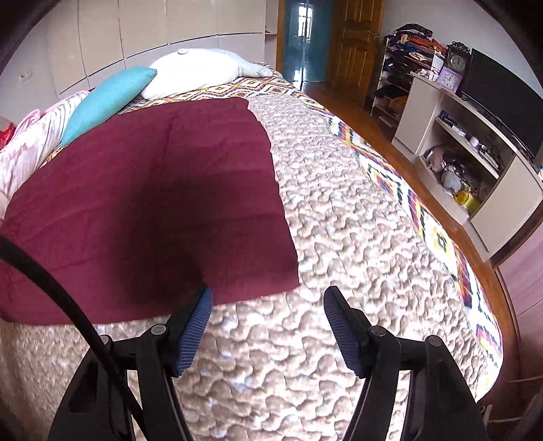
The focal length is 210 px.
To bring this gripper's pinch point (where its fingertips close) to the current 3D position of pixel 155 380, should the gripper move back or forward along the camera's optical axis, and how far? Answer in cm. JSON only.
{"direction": "back", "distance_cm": 8.2}

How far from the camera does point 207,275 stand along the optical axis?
17.9 cm

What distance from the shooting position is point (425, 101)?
91.9 centimetres

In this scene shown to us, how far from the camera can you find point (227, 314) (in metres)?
0.184

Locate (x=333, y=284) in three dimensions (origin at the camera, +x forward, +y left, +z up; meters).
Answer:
(0.204, -0.066, -0.052)

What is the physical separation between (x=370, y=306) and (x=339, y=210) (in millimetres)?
130

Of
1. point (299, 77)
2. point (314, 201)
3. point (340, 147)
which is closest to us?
point (314, 201)

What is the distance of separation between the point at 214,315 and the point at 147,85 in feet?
2.778

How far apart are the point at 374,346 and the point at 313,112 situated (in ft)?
1.761

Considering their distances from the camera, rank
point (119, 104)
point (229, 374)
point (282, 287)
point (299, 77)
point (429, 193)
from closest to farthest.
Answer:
point (229, 374) → point (282, 287) → point (119, 104) → point (429, 193) → point (299, 77)

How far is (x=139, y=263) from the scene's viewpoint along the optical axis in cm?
17.9

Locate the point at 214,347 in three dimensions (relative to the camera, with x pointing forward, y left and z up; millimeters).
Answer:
(165, 50, -103)

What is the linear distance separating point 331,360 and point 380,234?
167 mm

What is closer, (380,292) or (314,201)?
(380,292)

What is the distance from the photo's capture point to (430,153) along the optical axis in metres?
1.137

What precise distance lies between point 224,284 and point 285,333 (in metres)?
0.072

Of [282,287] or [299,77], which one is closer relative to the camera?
[282,287]

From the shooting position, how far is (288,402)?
13.6 cm

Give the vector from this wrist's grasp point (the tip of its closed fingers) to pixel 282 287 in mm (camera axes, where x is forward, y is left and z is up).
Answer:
(64, -12, -14)

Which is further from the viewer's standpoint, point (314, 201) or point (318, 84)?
point (318, 84)

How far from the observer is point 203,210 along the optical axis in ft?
0.681

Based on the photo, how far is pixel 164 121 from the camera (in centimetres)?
28.1

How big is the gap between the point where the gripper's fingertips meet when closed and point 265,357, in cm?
8.0

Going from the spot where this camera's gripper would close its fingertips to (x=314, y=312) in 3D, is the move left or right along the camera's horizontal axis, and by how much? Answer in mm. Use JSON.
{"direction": "right", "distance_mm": 42}

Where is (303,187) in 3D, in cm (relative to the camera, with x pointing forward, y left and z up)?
(28.7, -4.9, 6.6)

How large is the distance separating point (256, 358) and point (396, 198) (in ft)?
0.991

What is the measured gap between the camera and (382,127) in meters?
1.658
